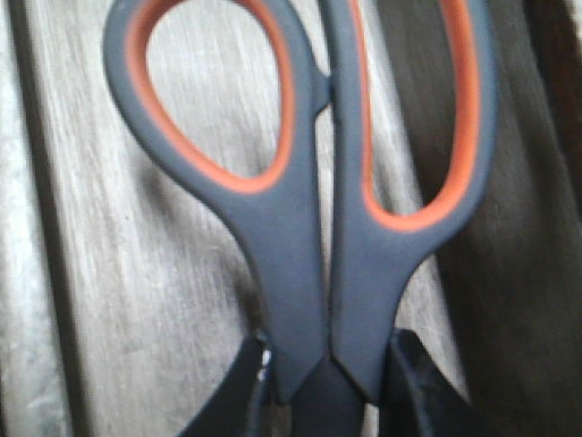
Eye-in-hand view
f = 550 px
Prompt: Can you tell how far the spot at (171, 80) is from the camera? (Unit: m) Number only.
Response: 0.156

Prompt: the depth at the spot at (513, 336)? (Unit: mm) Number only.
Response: 131

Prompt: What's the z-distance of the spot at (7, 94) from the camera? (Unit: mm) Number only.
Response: 109

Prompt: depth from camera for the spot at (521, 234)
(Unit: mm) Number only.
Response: 123

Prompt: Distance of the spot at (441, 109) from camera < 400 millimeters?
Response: yes

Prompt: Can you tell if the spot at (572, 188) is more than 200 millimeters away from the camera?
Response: no

